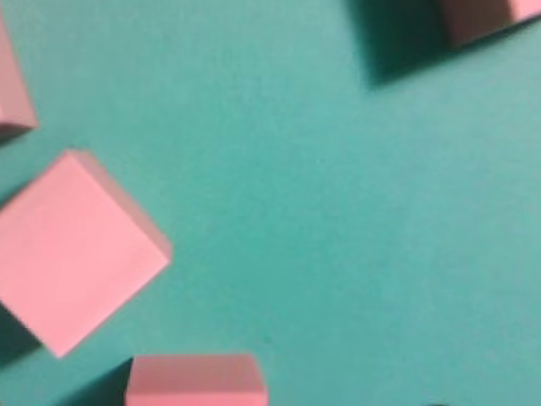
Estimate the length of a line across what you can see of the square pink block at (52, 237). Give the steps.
Real size ≈ 2.9 cm
Opposite edges: (16, 197), (115, 309)
Apparent size = √((115 − 16)² + (309 − 197)²) = 149 px
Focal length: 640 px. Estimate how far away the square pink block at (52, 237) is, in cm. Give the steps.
Depth = focal length × real size ÷ apparent size = 640 × 2.9 ÷ 149 = 12.5 cm
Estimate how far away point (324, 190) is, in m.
0.15
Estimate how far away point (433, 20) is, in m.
0.15
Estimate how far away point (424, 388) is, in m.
0.17
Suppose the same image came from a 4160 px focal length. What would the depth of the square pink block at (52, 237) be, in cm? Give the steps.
Depth = focal length × real size ÷ apparent size = 4160 × 2.9 ÷ 149 = 81.0 cm
